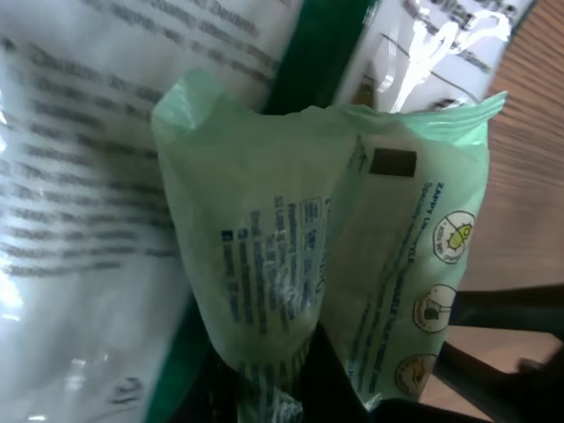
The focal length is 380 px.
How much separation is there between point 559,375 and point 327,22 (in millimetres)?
133

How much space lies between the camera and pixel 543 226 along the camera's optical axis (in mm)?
207

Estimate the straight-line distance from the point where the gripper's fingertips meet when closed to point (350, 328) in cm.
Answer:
2.3

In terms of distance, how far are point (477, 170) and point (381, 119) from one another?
0.028m

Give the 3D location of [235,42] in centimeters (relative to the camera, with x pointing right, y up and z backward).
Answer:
(-1.1, 3.8, -8.6)

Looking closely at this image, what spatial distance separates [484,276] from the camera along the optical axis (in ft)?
0.640

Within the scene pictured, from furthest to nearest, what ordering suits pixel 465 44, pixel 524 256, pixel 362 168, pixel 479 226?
pixel 524 256, pixel 479 226, pixel 465 44, pixel 362 168

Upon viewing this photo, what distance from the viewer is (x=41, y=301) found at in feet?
0.285

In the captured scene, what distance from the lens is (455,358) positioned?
0.139m

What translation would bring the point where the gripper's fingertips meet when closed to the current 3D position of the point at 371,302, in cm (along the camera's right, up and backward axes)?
(2.7, 1.0, -0.5)

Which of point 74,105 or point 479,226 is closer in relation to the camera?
point 74,105

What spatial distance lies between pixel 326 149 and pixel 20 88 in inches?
2.36

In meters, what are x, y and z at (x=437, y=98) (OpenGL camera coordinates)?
(0.049, 0.036, -0.122)

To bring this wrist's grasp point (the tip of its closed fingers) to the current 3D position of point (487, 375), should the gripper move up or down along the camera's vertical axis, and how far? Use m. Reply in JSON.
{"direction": "down", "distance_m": 0.023}

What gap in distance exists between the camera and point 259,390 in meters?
0.077

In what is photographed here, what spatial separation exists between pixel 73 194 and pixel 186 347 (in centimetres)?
5.5

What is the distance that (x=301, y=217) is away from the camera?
0.248 feet

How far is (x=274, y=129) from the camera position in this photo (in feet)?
0.262

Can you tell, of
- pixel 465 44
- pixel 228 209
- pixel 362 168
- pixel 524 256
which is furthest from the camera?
pixel 524 256

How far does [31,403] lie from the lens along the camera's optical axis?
96mm

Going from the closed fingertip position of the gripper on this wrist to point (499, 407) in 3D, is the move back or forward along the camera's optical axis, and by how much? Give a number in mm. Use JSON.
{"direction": "forward", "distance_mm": 33}

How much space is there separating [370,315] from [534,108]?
121 mm

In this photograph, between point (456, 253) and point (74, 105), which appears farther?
point (456, 253)

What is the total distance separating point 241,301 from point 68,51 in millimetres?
58

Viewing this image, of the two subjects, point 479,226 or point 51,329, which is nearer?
point 51,329

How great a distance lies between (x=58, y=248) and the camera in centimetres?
8.4

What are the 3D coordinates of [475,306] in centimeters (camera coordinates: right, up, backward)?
(5.9, -2.9, -11.8)
